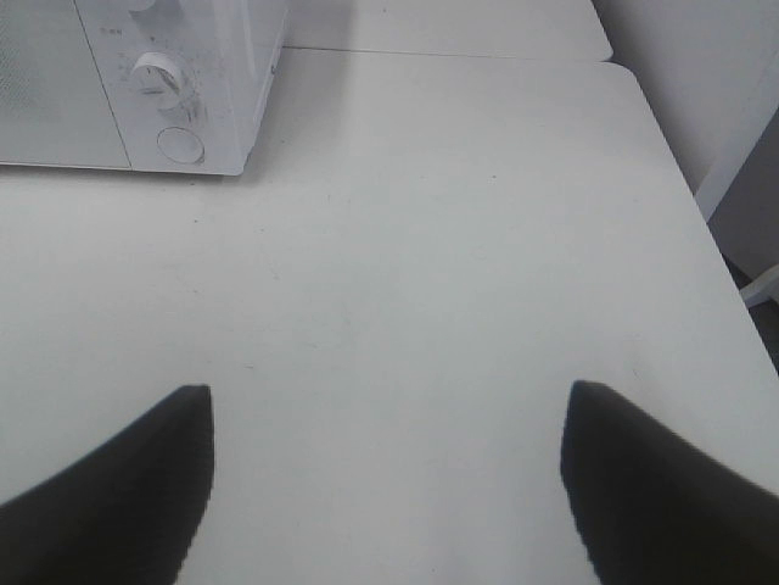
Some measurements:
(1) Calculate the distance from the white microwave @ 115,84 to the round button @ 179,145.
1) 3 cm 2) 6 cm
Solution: 2
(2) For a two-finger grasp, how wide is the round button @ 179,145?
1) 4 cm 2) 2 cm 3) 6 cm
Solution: 1
